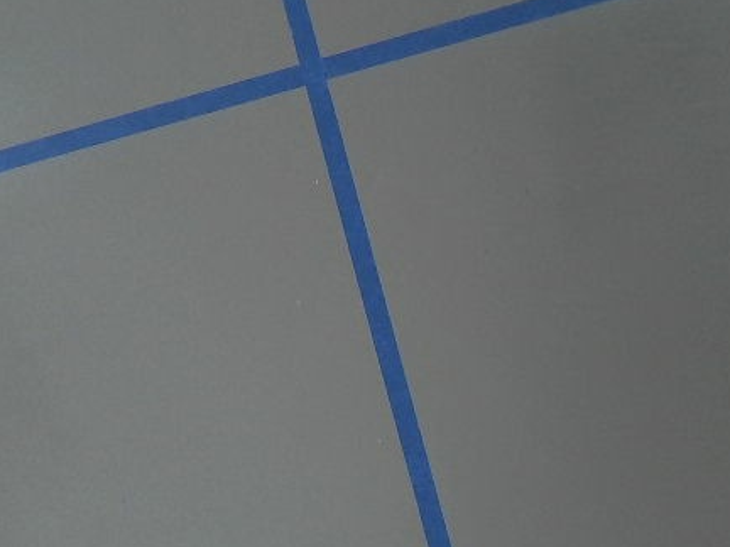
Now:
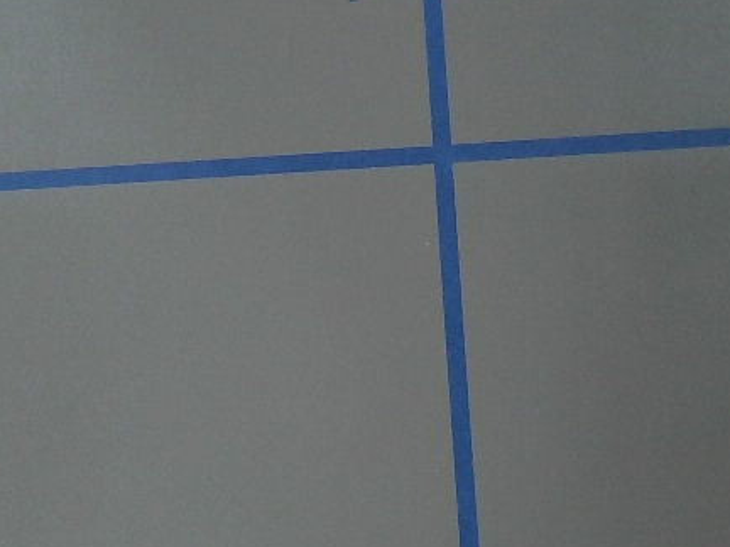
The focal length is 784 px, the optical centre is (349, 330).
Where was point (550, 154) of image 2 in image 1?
[438, 45]
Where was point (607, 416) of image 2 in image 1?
[562, 339]
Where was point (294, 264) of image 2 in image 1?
[169, 238]
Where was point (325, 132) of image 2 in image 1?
[171, 76]
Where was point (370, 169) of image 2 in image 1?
[233, 108]
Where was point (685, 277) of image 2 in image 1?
[624, 159]
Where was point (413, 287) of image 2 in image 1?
[310, 237]
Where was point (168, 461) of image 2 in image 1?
[75, 491]
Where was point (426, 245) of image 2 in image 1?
[315, 184]
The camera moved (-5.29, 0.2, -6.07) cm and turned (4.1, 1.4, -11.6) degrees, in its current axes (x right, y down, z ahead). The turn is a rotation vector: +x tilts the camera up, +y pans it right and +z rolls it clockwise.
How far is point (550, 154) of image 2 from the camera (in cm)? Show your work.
Match in image 1: (438, 45)
Lens distortion: small
Corrected for the turn = (438, 45) rotated by (-4.1, -1.4, 11.6) degrees = (465, 128)
Disparity in x = 465 − 550 = -85 px
Pixels from centre = 465 − 349 = 116 px
Depth = (focal length × move right − pixels from centre × move ahead) / disparity = (784 × (-5.29) − 116 × (-6.07)) / (-85) = (-4147.36 − (-704.12)) / (-85) = -3443.24 / (-85) = 40.5 cm
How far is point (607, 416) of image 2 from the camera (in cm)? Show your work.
Match in image 1: (562, 339)
Lens distortion: small
Corrected for the turn = (562, 339) rotated by (-4.1, -1.4, 11.6) degrees = (531, 435)
Disparity in x = 531 − 607 = -76 px
Pixels from centre = 531 − 349 = 182 px
Depth = (focal length × move right − pixels from centre × move ahead) / disparity = (784 × (-5.29) − 182 × (-6.07)) / (-76) = (-4147.36 − (-1104.74)) / (-76) = -3042.62 / (-76) = 40.0 cm
